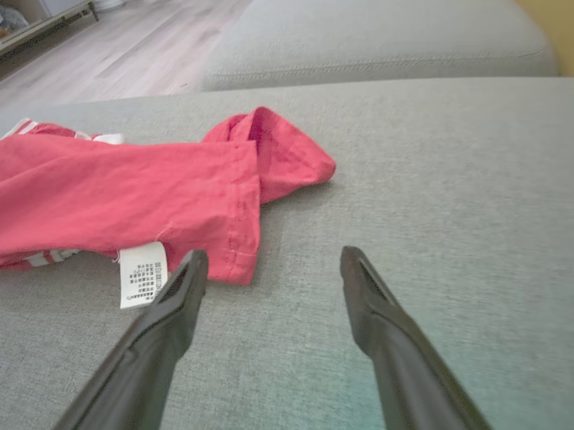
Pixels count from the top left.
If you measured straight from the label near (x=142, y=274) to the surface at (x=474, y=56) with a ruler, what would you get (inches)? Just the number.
20.1

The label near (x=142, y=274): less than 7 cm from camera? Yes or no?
No

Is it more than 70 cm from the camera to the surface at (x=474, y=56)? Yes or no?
No

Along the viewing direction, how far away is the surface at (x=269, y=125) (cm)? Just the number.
24.4

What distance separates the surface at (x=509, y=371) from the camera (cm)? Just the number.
13.7

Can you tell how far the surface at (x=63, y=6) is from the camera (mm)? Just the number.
2210

